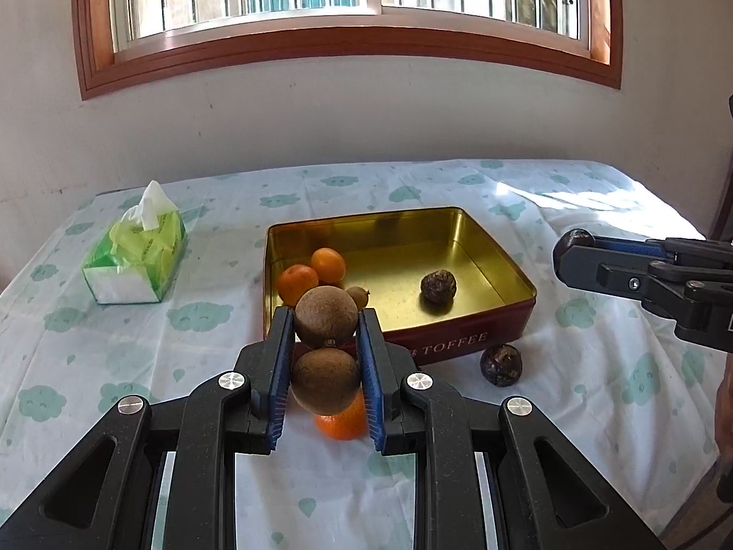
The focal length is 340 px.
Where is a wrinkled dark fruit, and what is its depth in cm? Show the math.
Location: (438, 286)
Opposite edges: (432, 272), (445, 305)
Size in the image = √((445 - 432)² + (305 - 272)²) = 35 px
Physical size ≈ 3.5 cm
Distance = focal length × physical size / size in the image = 340 × 3.5 / 35 = 34.0 cm
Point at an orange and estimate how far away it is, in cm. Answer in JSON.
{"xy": [344, 422], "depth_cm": 19.3}
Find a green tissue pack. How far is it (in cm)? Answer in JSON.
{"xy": [137, 259], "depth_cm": 32.0}
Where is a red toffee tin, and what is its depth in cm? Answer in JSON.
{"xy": [496, 253], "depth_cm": 31.3}
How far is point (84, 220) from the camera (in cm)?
52.7
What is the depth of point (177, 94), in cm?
69.2
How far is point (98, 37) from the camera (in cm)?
61.4
